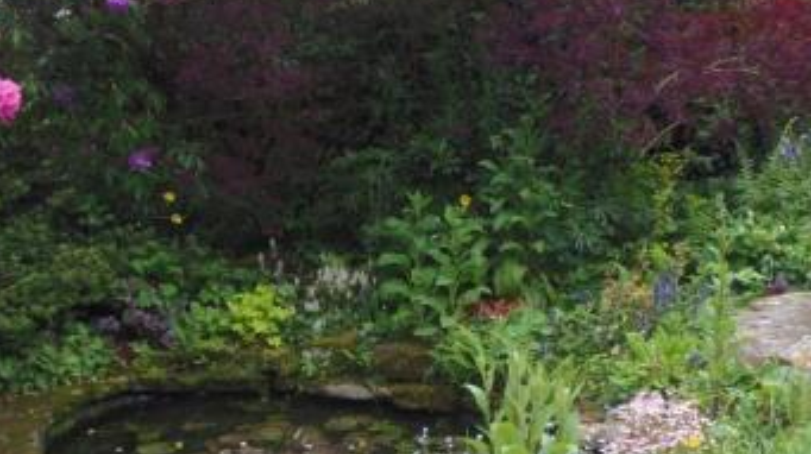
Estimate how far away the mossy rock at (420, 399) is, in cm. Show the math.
Edges: (382, 390), (469, 397)
Real size ≈ 42.3 cm
Size in the image = √((469 − 382)² + (397 − 390)²) = 87 px
Focal length ≈ 960 px
Depth = focal length × real size ÷ size in the image = 960 × 42.3 ÷ 87 = 466.8 cm
